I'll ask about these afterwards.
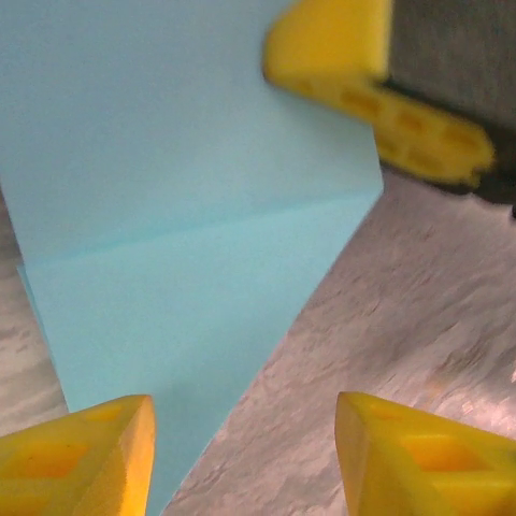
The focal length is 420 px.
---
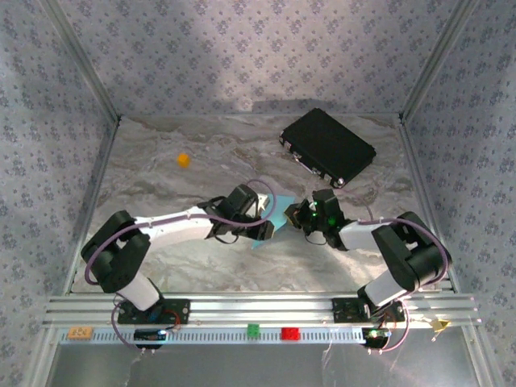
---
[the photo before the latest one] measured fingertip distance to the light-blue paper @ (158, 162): 7 cm
